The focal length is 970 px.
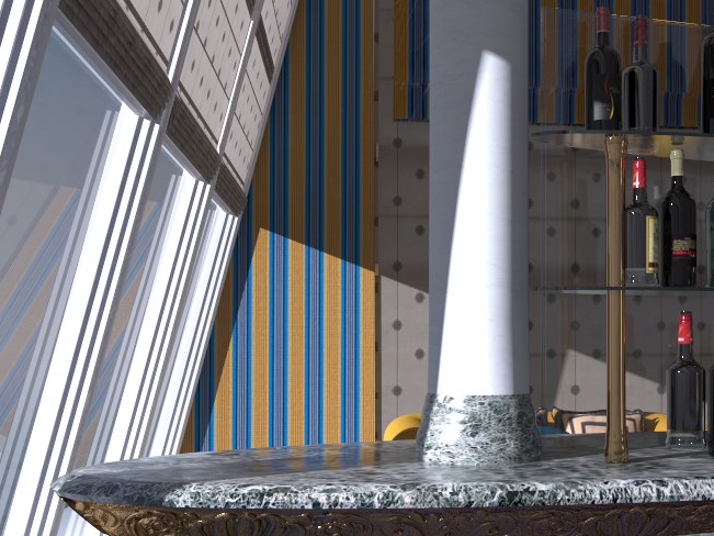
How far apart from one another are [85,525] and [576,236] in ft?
34.0

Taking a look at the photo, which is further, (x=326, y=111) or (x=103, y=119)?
(x=103, y=119)

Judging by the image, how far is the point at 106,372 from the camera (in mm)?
24346

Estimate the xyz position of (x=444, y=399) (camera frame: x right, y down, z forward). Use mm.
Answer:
(150, 225, 1655)

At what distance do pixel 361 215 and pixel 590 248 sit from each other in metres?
5.36

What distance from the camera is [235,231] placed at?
7.00m

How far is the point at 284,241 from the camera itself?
7069mm

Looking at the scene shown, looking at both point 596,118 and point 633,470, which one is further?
point 596,118

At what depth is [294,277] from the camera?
705 cm

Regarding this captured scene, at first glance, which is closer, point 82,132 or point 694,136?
point 694,136

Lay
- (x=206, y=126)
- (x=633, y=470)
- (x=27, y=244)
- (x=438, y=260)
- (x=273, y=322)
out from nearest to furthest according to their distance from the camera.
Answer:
1. (x=633, y=470)
2. (x=438, y=260)
3. (x=206, y=126)
4. (x=273, y=322)
5. (x=27, y=244)

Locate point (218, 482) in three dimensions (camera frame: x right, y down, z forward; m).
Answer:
(-0.20, 0.32, 1.44)

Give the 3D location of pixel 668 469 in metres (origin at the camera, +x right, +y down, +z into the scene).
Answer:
(0.50, 0.33, 1.52)

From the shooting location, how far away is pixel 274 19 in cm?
652

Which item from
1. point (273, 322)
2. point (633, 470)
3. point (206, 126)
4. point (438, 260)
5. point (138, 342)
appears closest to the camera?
point (633, 470)

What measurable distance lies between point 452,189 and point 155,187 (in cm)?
2418

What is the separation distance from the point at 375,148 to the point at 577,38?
549 cm

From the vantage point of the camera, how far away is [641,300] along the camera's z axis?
1.77 metres

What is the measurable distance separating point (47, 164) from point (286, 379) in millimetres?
18733

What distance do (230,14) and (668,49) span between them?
11.6 feet

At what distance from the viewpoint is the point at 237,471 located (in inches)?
61.6

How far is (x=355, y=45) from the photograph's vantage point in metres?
7.18

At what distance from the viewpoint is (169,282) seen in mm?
5509
